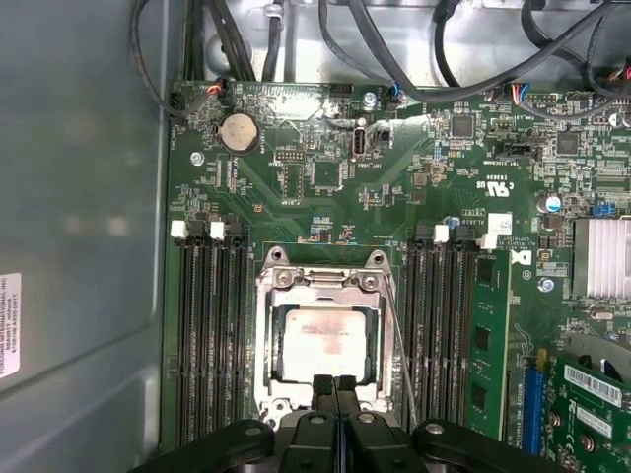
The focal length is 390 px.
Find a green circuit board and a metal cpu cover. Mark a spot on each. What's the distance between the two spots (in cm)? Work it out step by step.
Green circuit board: pixel (474, 167), depth ≈ 21.4 cm
Metal cpu cover: pixel (325, 317), depth ≈ 20.8 cm
Offset across the image ≈ 11.6 cm
Depth offset = 21.4 - 20.8 = 0.6 cm
Total distance = √(offset across the image² + depth offset²) = √(11.6² + 0.6²) = 11.6 cm
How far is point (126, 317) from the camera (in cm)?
18.3
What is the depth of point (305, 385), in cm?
20.9
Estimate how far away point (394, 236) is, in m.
0.21
